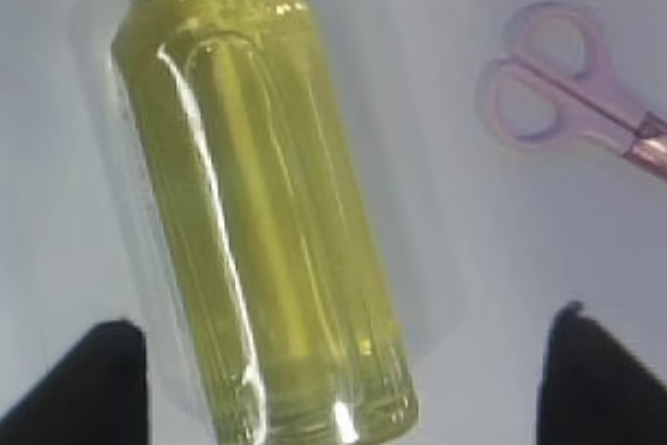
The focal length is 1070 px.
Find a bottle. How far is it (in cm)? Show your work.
Pixel: (216, 49)
Edges: (141, 145), (332, 93)
Span in pixels = √((332 - 141)² + (145 - 93)²) = 198 px
Real span ≈ 6.0 cm
Distance = focal length · real span / span in pixels = 1070 · 6.0 / 198 = 32.4 cm
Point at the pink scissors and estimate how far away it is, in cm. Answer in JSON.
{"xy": [593, 107], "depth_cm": 37.3}
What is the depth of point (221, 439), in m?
0.302
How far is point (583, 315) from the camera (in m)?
0.371
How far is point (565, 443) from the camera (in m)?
0.109
